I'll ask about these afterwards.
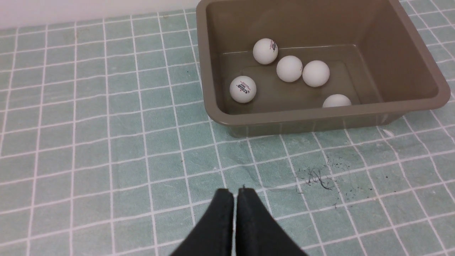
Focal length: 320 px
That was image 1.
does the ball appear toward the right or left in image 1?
right
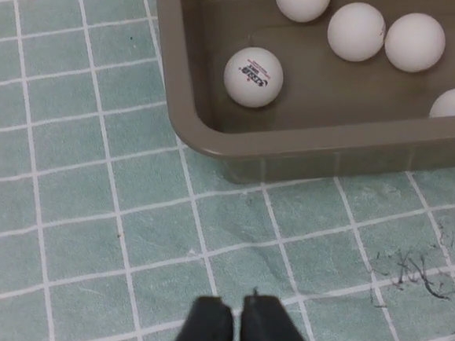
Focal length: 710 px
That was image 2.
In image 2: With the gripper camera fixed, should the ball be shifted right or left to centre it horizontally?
left
